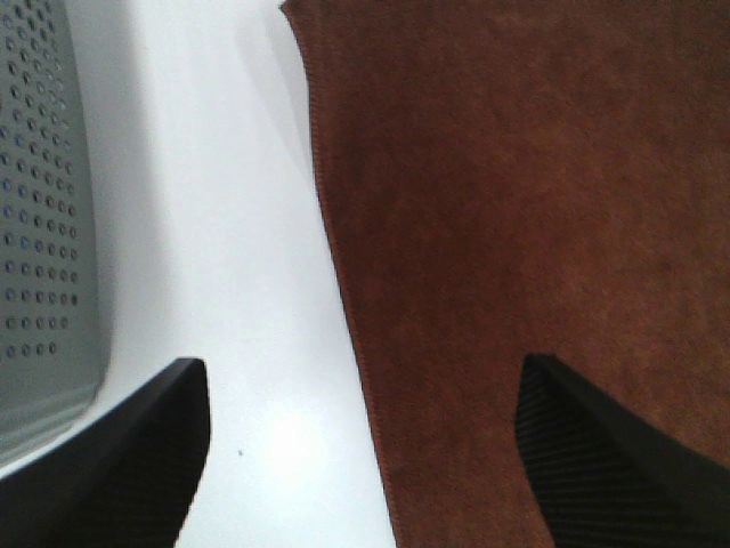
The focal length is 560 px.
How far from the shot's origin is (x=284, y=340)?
0.30 metres

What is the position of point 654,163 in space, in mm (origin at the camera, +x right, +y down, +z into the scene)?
(162, -47, 316)

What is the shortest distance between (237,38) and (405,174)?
12.3 cm

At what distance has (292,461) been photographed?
0.960ft

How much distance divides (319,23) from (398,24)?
4.5 centimetres

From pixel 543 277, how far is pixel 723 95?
0.15 m

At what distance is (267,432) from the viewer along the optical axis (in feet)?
0.96

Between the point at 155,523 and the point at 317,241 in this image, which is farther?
the point at 317,241

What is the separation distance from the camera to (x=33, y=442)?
245 millimetres

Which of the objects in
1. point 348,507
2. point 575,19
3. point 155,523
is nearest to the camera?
point 155,523

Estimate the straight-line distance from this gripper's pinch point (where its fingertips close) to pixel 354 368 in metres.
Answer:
0.18

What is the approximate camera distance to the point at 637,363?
302mm

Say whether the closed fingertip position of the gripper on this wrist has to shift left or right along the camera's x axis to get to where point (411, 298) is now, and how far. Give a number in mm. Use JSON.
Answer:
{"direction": "right", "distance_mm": 26}

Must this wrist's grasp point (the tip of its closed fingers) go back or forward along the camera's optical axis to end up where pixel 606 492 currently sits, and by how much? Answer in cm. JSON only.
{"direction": "back", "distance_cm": 3.6}

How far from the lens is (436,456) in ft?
0.96

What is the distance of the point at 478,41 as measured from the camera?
0.32m

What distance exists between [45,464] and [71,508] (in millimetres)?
15

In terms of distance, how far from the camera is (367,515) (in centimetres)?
29.0

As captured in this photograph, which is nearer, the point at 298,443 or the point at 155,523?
the point at 155,523

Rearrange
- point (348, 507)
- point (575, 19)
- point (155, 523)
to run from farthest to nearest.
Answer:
point (575, 19) > point (348, 507) > point (155, 523)

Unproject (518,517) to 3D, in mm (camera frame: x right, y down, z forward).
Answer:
(79, 137, 290)

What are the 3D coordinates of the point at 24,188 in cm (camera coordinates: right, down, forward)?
(-13.9, -2.5, 23.4)

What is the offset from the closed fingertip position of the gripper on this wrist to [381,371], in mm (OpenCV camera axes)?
(10, 33, 178)

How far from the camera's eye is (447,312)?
0.30m

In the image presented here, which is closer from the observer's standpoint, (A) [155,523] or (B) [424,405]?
(A) [155,523]

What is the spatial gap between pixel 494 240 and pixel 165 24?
0.726ft

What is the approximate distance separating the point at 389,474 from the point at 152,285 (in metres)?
0.16
